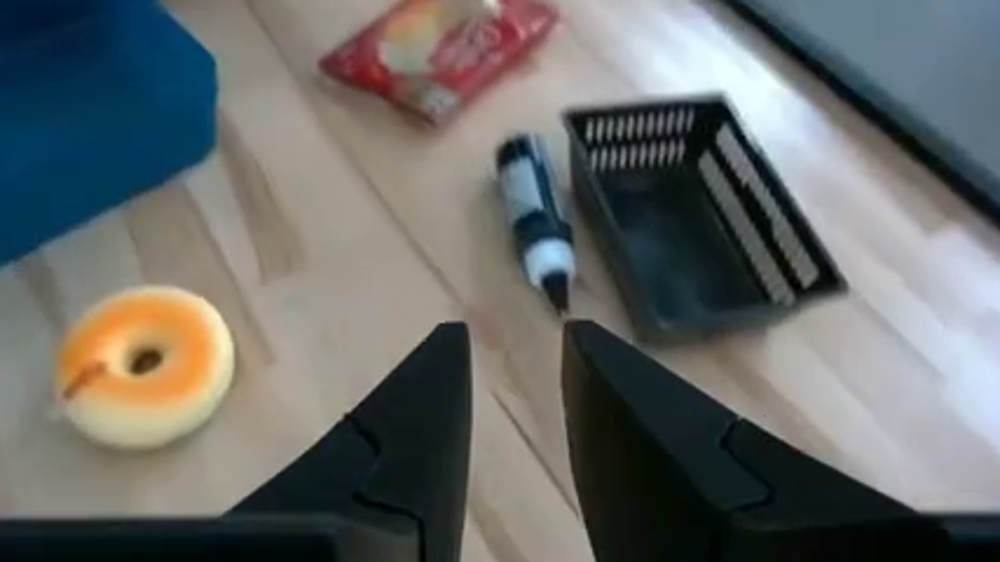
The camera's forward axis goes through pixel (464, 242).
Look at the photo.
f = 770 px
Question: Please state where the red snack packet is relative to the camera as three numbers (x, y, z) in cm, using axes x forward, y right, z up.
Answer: [53.1, -2.5, 12.3]

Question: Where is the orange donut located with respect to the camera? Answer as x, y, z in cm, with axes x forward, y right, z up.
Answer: [37.1, -15.2, -5.4]

